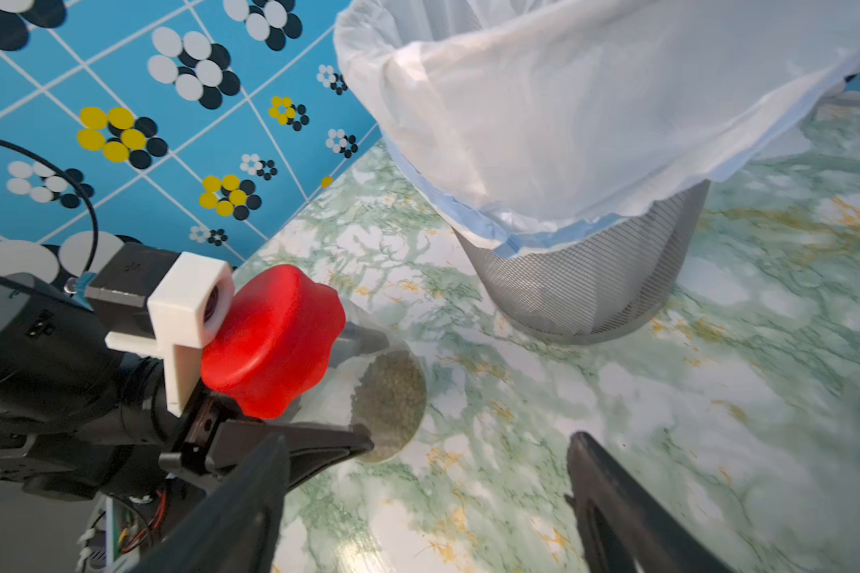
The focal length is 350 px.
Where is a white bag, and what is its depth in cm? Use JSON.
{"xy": [567, 81], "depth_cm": 12.6}
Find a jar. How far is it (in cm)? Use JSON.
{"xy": [300, 356], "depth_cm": 17.3}
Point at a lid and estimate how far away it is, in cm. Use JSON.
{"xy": [265, 358], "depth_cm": 16.1}
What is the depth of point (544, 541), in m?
0.248
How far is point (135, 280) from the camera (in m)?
0.154
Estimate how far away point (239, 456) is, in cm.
18.4
